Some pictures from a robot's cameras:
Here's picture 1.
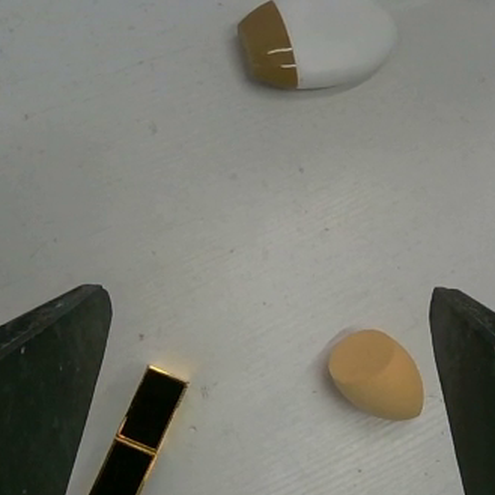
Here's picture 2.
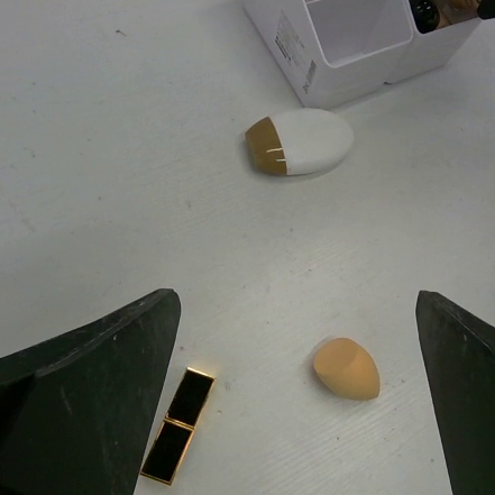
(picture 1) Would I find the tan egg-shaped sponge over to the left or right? right
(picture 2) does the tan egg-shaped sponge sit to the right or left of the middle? right
